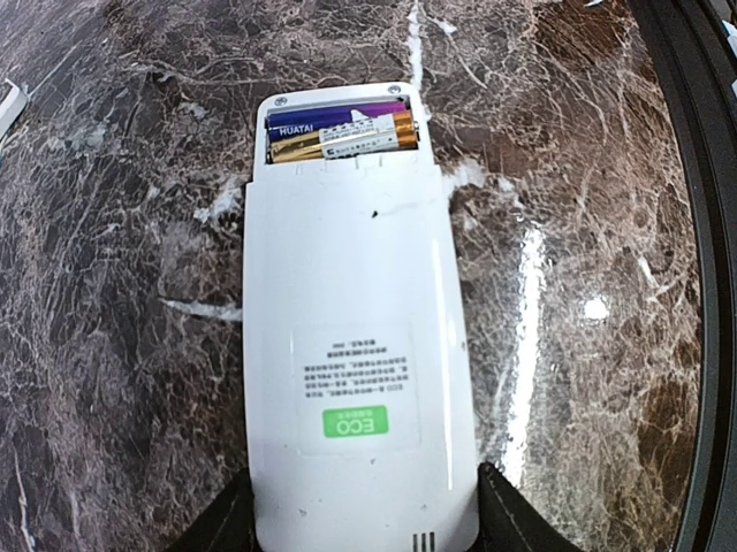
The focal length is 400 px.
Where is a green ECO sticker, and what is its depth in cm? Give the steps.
Pixel: (366, 420)
Opposite edges: (324, 424), (387, 419)
Apparent span = sqrt((387 - 324)^2 + (424 - 419)^2) = 63 px
True span ≈ 1.4 cm
Depth = focal length * true span / apparent span = 400 * 1.4 / 63 = 8.9 cm
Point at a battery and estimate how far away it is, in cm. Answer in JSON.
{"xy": [293, 123], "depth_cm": 11.2}
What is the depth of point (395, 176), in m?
0.103
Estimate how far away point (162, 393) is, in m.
0.108
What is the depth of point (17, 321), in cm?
11.8
